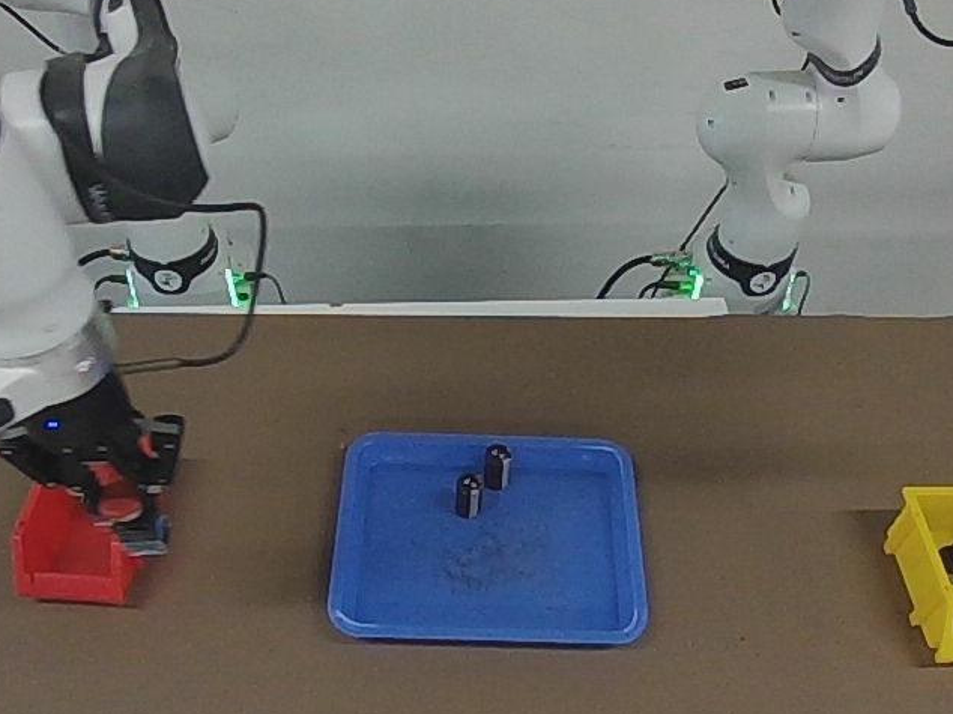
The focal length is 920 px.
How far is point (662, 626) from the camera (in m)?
0.981
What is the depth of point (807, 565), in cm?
102.4
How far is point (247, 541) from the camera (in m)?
1.033
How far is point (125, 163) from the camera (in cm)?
56.3
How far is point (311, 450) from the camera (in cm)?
110.8
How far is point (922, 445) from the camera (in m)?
1.131
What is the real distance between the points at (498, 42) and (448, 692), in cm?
117.5
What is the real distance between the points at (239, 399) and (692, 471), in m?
0.563
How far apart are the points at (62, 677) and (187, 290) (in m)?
0.601
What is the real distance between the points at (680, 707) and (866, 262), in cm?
146.1
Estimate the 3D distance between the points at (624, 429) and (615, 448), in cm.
6.0
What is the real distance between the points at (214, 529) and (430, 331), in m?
0.395
